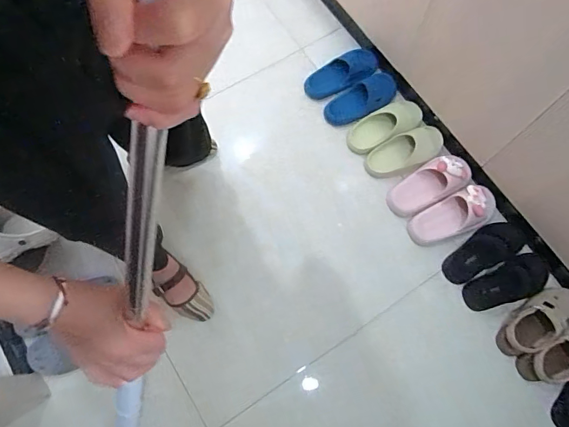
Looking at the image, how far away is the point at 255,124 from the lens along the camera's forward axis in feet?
4.26

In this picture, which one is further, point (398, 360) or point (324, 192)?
point (324, 192)

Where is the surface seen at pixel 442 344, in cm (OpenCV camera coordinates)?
(40.8, 33.7, 110.0)

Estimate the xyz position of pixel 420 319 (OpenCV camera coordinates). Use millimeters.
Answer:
(359, 280, 1120)

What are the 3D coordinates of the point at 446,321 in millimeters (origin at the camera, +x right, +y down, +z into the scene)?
(426, 283, 1118)

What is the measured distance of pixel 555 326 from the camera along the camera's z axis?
1029mm

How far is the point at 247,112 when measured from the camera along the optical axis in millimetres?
1305

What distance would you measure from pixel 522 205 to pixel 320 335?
2.043 feet

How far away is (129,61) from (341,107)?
3.656 feet

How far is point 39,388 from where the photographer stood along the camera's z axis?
1000 mm

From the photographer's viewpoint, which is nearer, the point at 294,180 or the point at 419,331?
the point at 419,331

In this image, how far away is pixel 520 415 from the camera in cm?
102.3

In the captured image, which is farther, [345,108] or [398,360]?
[345,108]

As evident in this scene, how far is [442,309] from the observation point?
112.5 cm

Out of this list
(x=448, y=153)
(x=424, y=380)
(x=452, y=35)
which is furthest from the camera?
(x=448, y=153)

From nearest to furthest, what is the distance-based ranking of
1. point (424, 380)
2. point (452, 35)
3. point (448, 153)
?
point (452, 35), point (424, 380), point (448, 153)

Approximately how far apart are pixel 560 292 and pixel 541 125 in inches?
19.40

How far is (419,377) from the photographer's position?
3.521 ft

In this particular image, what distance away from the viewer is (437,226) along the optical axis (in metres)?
1.14

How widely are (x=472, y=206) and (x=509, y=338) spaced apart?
0.34m

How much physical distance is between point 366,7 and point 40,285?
3.640 feet

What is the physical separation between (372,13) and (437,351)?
919 mm

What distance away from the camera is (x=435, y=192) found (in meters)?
1.15
